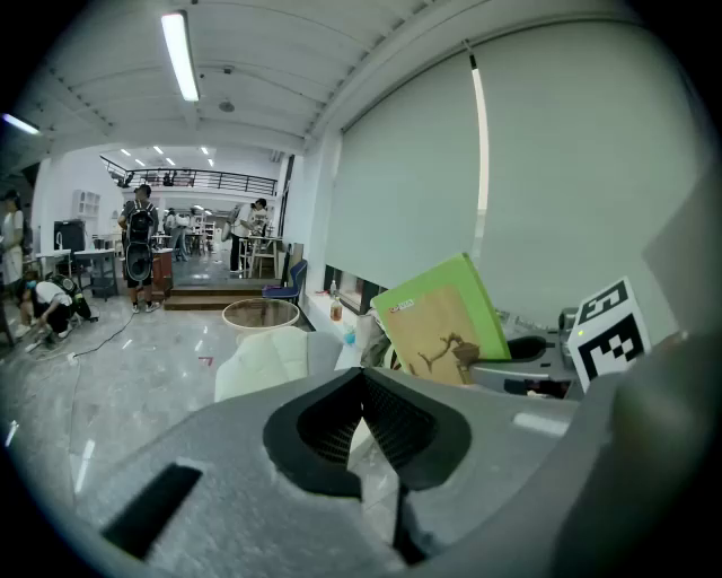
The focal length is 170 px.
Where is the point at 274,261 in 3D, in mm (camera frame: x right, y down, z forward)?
(-1636, -464, 3009)

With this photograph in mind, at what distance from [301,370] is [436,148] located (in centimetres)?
162.0

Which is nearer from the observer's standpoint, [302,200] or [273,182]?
[302,200]

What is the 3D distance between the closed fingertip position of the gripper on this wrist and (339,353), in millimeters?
1066

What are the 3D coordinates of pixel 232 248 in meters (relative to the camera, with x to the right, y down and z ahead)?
(-2.433, -0.701, 2.758)

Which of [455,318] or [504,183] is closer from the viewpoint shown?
[455,318]

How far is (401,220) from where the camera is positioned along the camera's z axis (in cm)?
108.0

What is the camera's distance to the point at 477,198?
26.10 inches

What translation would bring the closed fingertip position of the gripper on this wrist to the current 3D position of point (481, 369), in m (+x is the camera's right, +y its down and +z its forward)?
(0.125, 0.040, 0.046)

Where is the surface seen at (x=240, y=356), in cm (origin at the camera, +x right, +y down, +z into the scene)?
(-68.7, 40.3, 81.6)

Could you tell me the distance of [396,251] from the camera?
1115mm

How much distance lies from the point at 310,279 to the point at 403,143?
69.14 inches

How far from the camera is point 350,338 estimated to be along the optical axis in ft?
3.83

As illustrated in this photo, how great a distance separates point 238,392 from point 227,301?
2062 millimetres

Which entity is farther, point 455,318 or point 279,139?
point 279,139

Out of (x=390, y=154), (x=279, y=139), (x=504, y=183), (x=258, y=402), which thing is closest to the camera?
(x=258, y=402)

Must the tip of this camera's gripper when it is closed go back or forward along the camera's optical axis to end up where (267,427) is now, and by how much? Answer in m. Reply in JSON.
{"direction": "back", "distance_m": 0.064}

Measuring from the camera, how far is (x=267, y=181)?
231.21 inches

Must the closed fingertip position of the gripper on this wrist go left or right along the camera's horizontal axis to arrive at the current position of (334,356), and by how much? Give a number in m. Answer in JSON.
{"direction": "left", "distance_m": 0.183}

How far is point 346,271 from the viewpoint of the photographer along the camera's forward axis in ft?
5.42

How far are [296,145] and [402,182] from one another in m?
2.73

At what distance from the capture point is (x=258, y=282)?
2778 millimetres

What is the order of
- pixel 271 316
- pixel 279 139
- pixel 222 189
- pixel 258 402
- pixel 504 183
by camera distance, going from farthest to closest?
pixel 222 189
pixel 279 139
pixel 271 316
pixel 504 183
pixel 258 402

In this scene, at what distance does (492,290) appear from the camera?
0.63 metres

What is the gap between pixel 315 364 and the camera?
40.27 inches

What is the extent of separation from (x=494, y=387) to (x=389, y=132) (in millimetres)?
1732

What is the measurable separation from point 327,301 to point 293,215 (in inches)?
78.68
